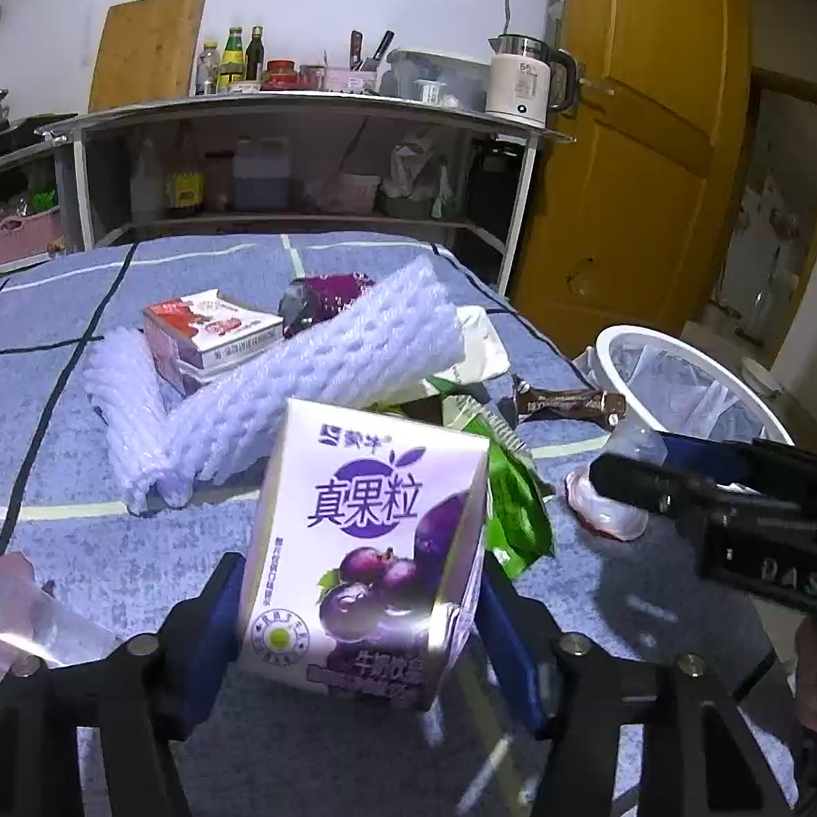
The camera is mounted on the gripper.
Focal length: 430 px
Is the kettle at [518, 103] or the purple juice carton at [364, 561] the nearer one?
purple juice carton
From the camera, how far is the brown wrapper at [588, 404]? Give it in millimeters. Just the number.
220
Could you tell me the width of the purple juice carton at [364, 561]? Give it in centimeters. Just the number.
5.7
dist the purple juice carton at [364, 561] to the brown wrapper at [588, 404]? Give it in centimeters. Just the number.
18.5
